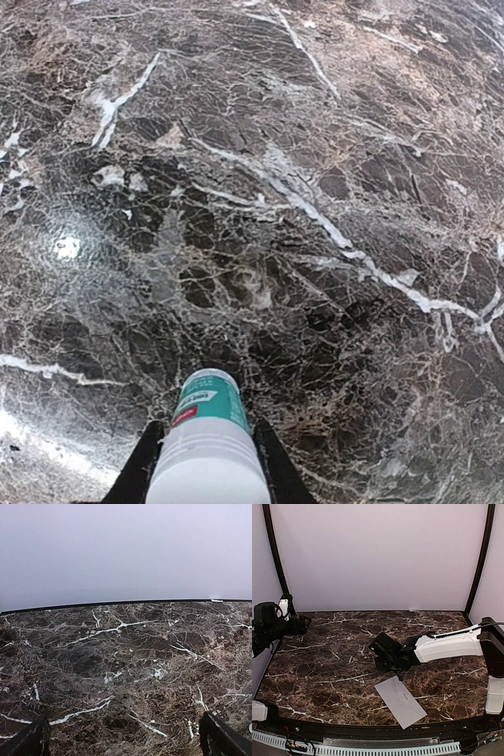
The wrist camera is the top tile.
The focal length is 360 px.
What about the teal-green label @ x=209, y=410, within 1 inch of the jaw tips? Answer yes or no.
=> yes
